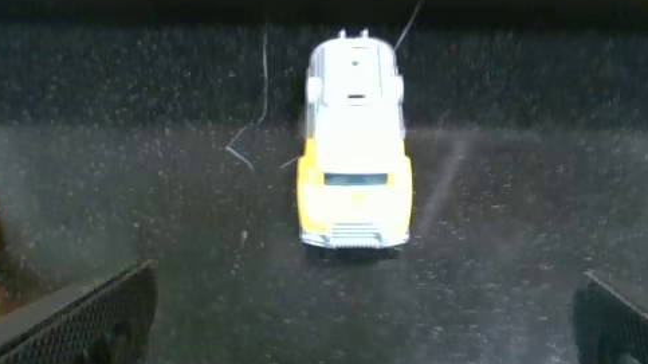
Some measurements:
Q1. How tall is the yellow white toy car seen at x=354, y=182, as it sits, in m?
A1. 0.071

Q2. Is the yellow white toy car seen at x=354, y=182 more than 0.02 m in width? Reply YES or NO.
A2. YES

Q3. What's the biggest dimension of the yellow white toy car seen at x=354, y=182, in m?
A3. 0.109

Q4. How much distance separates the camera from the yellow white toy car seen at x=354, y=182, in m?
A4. 0.206

